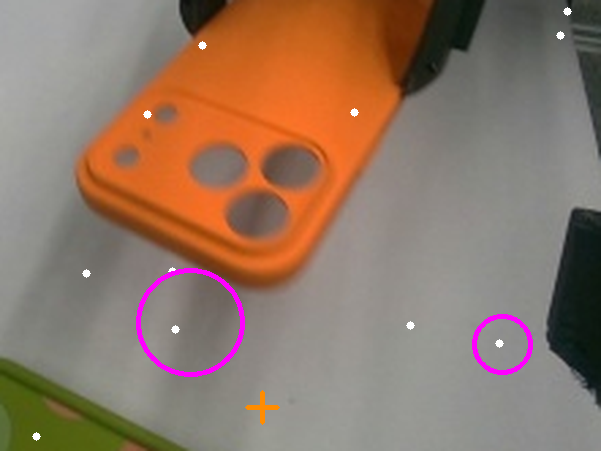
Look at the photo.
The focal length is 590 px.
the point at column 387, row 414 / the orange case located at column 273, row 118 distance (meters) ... 0.120
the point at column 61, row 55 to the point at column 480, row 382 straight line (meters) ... 0.258
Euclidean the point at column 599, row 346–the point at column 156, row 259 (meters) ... 0.191
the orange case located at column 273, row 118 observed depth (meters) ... 0.180
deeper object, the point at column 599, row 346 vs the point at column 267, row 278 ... point at column 267, row 278
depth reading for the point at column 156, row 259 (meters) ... 0.248
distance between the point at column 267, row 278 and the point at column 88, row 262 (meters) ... 0.122
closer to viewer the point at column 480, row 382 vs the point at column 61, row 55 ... point at column 480, row 382
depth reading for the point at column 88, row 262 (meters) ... 0.243
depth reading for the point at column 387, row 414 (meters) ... 0.229
